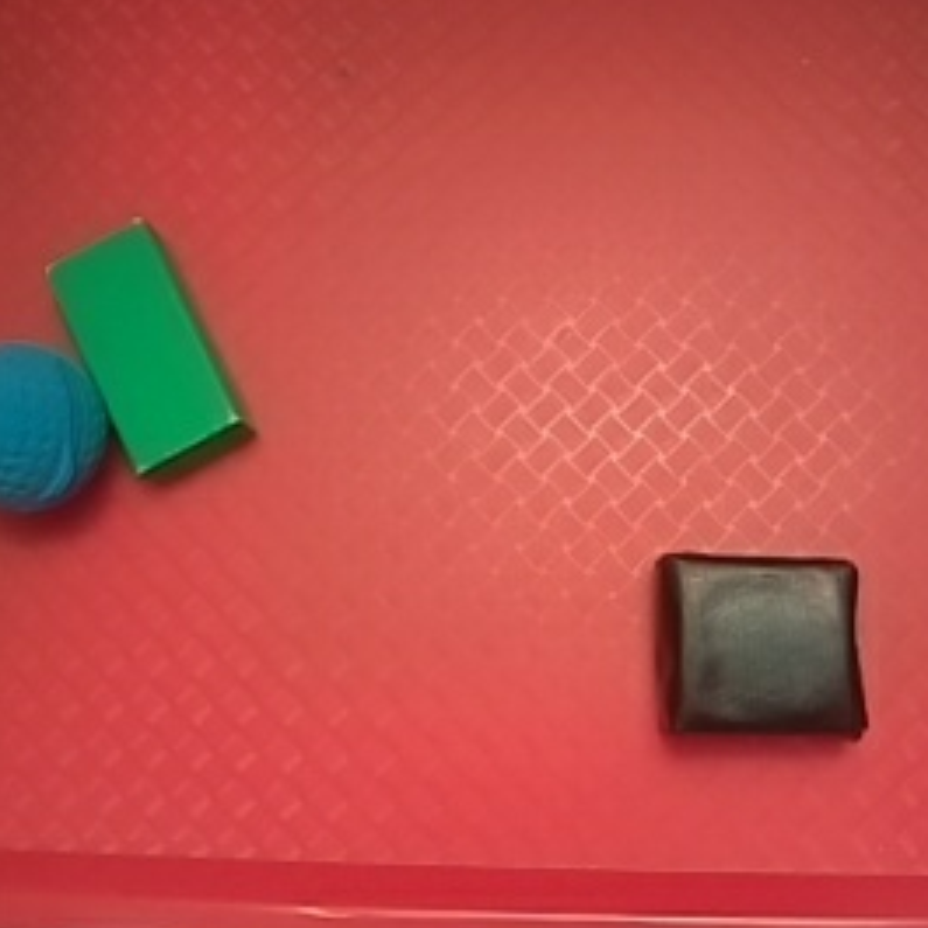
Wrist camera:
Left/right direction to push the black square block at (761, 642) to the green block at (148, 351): left.
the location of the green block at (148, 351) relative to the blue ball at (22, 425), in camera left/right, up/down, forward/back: 1 in to the right, 1 in up and 0 in forward
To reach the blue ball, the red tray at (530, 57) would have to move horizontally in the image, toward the left.
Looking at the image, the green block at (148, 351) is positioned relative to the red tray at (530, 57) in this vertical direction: down.
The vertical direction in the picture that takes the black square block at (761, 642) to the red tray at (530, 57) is up.
